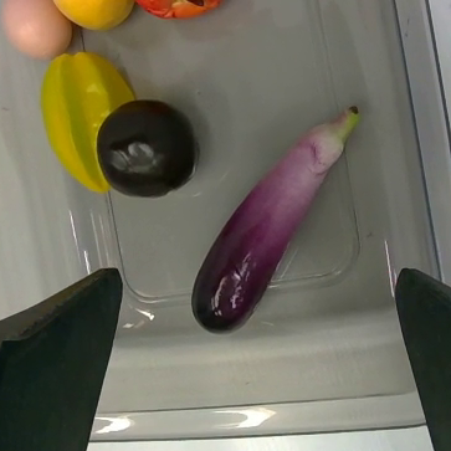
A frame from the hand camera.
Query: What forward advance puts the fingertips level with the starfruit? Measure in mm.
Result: 194
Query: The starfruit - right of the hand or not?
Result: No.
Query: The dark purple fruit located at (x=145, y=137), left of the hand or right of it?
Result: left
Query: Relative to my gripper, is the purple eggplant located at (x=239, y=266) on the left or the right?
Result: left
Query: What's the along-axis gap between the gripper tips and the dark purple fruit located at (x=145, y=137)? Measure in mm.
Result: 148
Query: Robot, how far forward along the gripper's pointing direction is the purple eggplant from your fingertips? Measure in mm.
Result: 91
